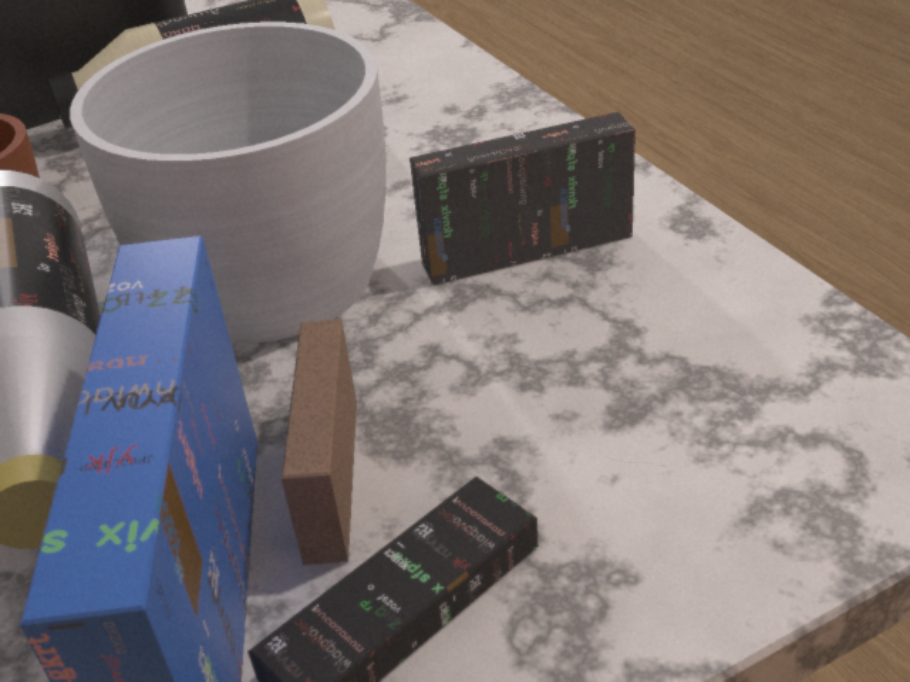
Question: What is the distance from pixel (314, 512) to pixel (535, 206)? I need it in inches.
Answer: 7.5

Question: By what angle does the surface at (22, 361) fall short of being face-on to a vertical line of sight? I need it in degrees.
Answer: 34

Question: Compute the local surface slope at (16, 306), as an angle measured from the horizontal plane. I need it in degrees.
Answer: 17

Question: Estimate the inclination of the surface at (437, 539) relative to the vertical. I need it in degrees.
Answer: 90

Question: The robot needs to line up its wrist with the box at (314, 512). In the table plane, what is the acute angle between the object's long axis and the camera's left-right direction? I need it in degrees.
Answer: 88

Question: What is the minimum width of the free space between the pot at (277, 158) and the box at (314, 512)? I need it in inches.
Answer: 1.5

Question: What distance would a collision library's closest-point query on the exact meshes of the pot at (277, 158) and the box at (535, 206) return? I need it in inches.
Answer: 0.4

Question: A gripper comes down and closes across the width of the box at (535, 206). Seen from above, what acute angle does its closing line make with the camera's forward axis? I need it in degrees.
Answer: 17

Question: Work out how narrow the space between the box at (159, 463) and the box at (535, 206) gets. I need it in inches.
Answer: 4.6

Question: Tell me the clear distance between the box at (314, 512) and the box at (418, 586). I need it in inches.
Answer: 0.6

